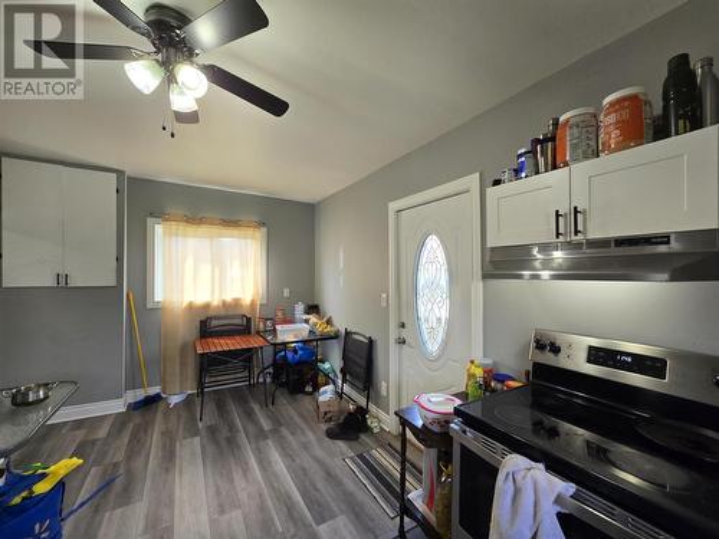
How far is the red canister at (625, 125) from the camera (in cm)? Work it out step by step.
Endpoints: (625, 88), (625, 149)
True size ≈ 20.4 cm
Apparent size = 149 - 88 = 61 px
Focal length ≈ 300 px
Distance = focal length × true size / apparent size = 300 × 20.4 / 61 = 100.3 cm
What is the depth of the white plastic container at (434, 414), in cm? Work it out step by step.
Endpoints: (414, 403), (462, 403)
True size ≈ 23.1 cm
Apparent size = 462 - 414 = 48 px
Distance = focal length × true size / apparent size = 300 × 23.1 / 48 = 144.4 cm
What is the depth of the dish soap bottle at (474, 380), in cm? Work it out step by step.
Endpoints: (476, 360), (474, 399)
True size ≈ 21.8 cm
Apparent size = √((476 - 474)² + (399 - 360)²) = 39 px
Distance = focal length × true size / apparent size = 300 × 21.8 / 39 = 167.7 cm
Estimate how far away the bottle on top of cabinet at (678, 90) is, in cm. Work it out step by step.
Endpoints: (678, 53), (681, 134)
True size ≈ 24.9 cm
Apparent size = √((681 - 678)² + (134 - 53)²) = 81 px
Distance = focal length × true size / apparent size = 300 × 24.9 / 81 = 92.2 cm
